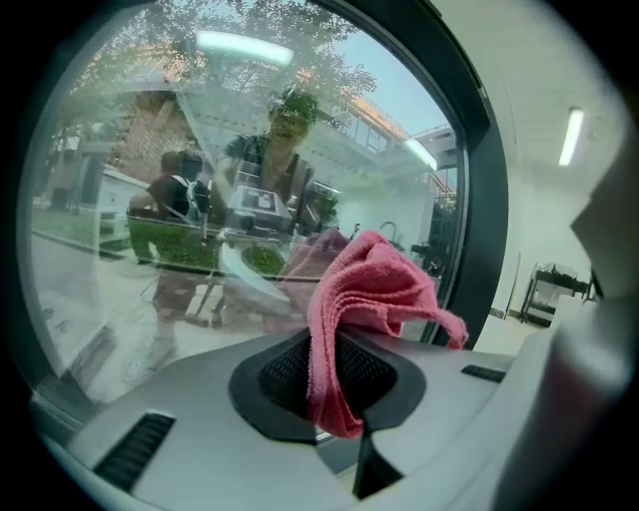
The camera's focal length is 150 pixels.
1. What depth would a depth sensor at the camera report for the spot at pixel (360,377)?
Approx. 6.8 centimeters.
2. What distance is the spot at pixel (334,309) from the camera at?
Approx. 9.1 centimeters.
3. Compute the norm of the vector from the spot at pixel (398,301) to the spot at pixel (260,353).
Approx. 9.3 centimeters.
4. If I drew a straight line from the spot at pixel (346,286) to the spot at pixel (362,309), how long would it be?
Approx. 1.8 centimeters.
5. What is the Euclidean distance between the spot at pixel (360,377) and the spot at pixel (334,309)?
Approx. 4.3 centimeters.
